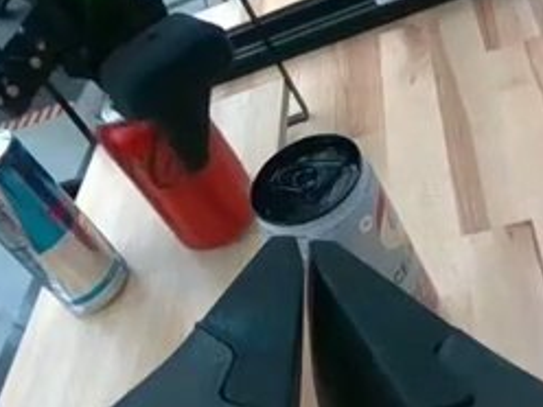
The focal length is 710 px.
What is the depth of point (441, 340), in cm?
7.1
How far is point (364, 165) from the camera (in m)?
0.31
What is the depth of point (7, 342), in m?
2.07
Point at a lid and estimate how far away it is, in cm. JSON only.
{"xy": [307, 178], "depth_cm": 31.8}
